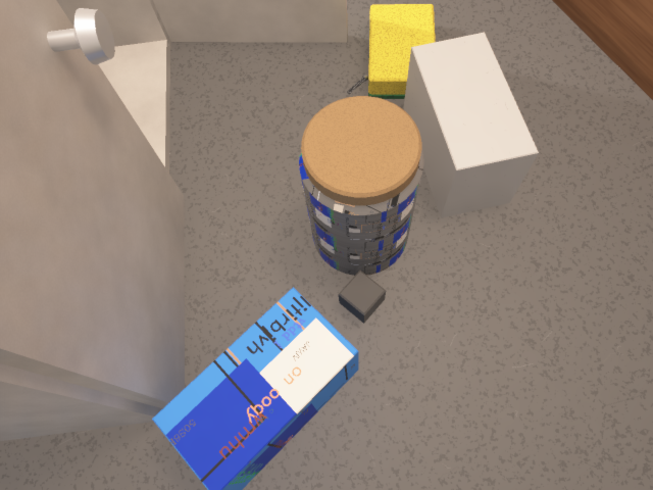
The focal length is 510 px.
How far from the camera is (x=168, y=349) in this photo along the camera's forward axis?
386 mm

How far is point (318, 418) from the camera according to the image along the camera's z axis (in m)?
0.40

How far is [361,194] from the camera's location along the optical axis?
31.6cm

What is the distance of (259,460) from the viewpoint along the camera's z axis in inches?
13.71

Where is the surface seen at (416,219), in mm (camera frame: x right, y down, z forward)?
(82, -23, 462)

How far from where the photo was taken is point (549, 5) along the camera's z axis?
0.55 meters

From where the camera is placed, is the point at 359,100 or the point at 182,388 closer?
the point at 359,100

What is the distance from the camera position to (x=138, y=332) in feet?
1.09

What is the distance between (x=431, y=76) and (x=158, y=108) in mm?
272

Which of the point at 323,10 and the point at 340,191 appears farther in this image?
the point at 323,10

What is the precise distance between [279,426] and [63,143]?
20.9 cm

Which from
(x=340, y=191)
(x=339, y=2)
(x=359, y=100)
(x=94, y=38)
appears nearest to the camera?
(x=94, y=38)

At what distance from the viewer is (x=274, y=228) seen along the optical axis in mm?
467

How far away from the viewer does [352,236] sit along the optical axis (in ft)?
1.19

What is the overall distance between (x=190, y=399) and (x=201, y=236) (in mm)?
173

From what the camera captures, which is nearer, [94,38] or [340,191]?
[94,38]

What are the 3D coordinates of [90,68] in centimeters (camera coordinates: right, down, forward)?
(-14.4, -10.7, 31.1)

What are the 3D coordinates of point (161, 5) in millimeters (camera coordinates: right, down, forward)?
(-167, -242, 516)

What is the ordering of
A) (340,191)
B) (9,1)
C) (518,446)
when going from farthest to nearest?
1. (518,446)
2. (340,191)
3. (9,1)

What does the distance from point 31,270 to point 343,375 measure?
0.22 m

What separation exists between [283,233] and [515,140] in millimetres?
211

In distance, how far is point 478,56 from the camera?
427 millimetres
